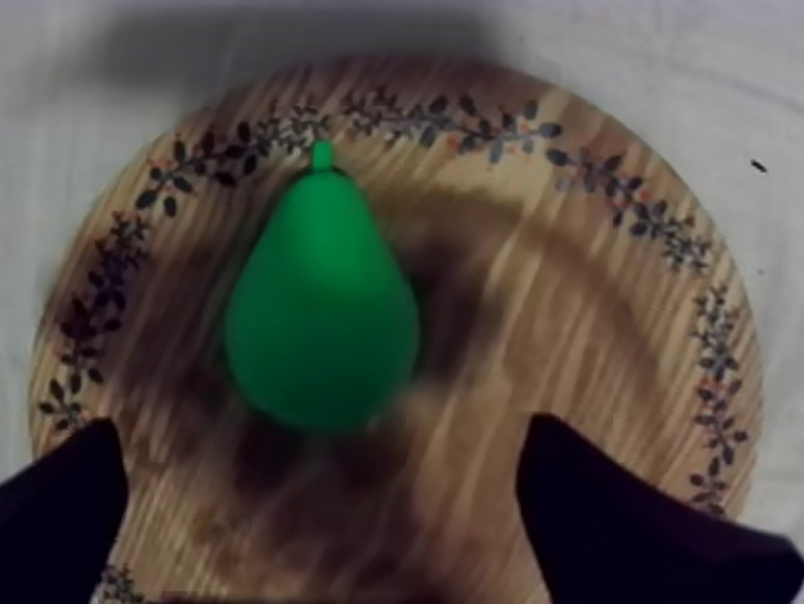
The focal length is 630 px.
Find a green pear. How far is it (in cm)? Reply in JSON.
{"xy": [323, 309], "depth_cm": 17.9}
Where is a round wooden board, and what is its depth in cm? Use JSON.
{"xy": [551, 233], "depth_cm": 21.8}
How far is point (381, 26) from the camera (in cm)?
21.2
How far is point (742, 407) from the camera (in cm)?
22.1
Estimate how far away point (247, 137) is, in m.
0.215
